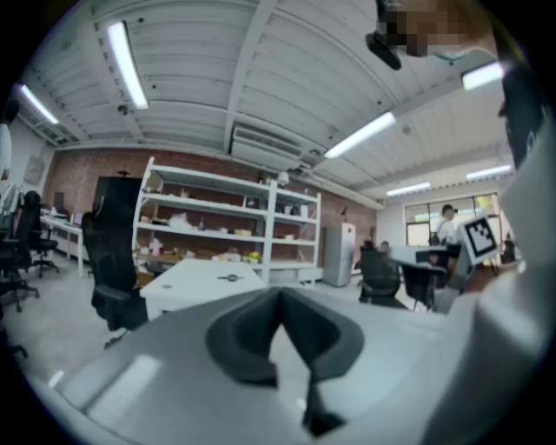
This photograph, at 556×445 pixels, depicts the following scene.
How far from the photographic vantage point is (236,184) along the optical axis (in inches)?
82.36

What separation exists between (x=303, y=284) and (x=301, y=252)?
0.75 meters

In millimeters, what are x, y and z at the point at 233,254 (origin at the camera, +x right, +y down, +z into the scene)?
(-737, 520, 2020)

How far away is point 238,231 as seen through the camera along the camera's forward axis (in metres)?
1.94

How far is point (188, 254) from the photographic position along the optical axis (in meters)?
1.81

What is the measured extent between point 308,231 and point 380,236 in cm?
397.2

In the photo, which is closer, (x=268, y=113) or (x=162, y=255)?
(x=162, y=255)

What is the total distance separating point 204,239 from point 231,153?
184.3cm

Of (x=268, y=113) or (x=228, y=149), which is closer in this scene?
(x=268, y=113)

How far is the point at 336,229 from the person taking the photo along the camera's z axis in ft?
10.24

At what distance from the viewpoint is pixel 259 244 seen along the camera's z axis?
2641 millimetres

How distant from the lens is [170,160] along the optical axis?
207.3cm

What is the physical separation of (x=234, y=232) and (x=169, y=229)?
95.8 centimetres

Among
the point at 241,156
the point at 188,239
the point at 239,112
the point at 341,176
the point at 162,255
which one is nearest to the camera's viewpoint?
the point at 162,255

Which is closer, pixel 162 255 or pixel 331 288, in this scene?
pixel 162 255

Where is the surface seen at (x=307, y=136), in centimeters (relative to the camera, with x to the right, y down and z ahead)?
(53.7, -162.8, 221.6)

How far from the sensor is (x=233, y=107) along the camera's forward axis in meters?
1.46

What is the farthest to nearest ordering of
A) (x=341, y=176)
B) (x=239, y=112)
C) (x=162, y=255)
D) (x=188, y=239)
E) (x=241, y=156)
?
(x=341, y=176) → (x=241, y=156) → (x=188, y=239) → (x=239, y=112) → (x=162, y=255)

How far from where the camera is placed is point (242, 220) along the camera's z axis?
2.60m

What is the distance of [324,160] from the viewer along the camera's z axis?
8.557 ft

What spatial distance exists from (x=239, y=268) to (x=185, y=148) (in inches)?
103.93

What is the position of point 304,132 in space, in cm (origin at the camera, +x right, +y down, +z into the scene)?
(46.8, -164.4, 210.8)

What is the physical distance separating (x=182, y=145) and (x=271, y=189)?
6.848ft
